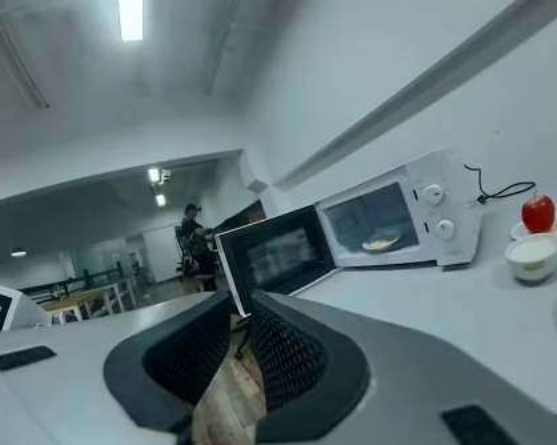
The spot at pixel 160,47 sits 153.2cm from the camera.
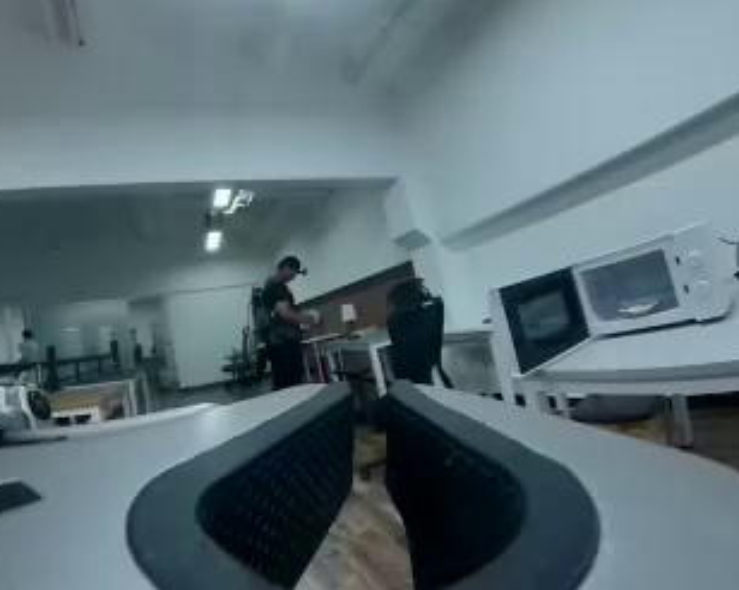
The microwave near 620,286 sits 98.1cm from the camera.
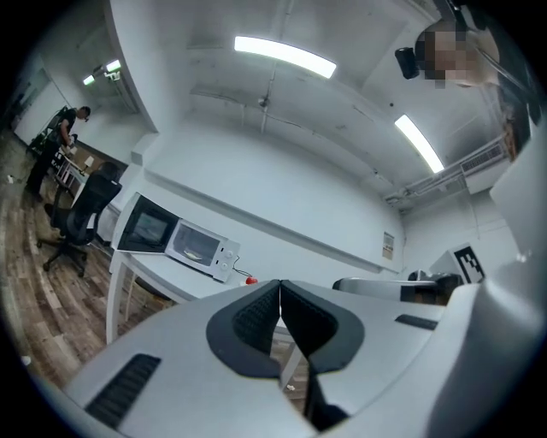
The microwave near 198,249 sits 70.3cm from the camera.
